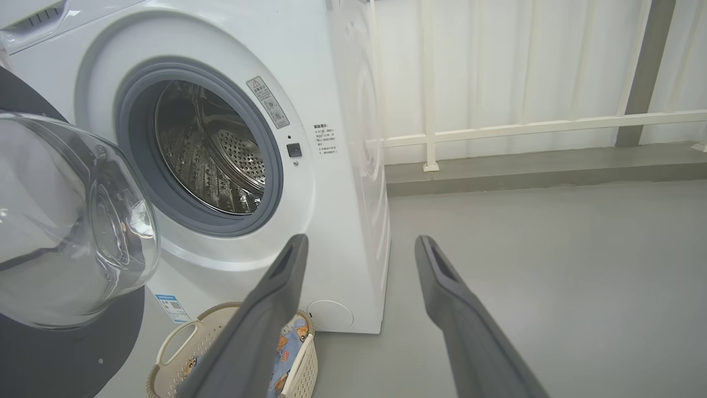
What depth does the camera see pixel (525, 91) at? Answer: 114.5 centimeters
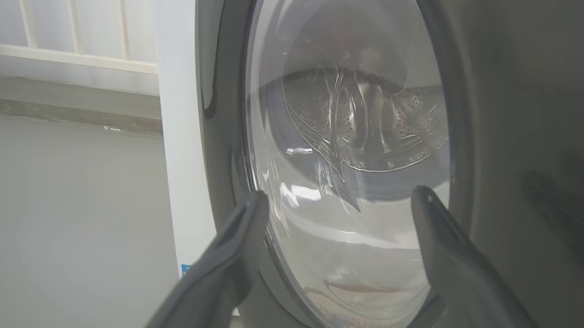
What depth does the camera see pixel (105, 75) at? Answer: 156.0 centimeters
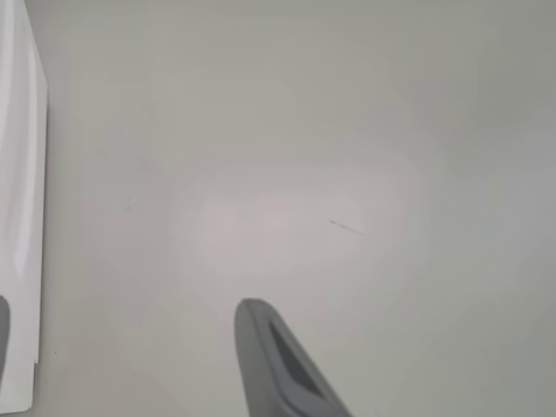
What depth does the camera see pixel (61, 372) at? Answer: 45.4 centimeters
